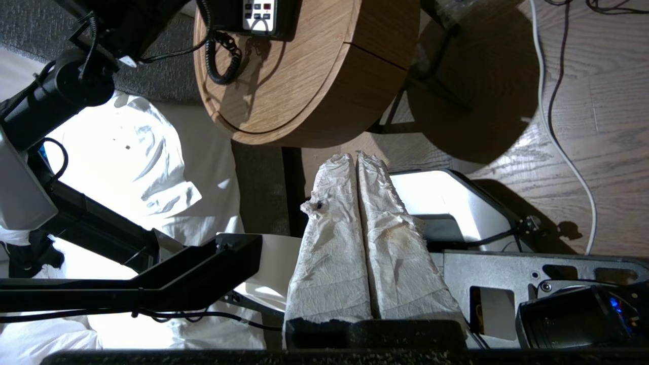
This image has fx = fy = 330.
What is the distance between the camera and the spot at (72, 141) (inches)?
31.3in.

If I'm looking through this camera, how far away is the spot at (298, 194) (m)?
1.239m.

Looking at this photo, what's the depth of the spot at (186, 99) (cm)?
90.1cm.

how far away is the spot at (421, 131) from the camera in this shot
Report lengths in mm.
972mm.

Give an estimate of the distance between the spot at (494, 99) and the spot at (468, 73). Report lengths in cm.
10.4cm.

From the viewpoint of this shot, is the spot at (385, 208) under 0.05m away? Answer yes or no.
No.

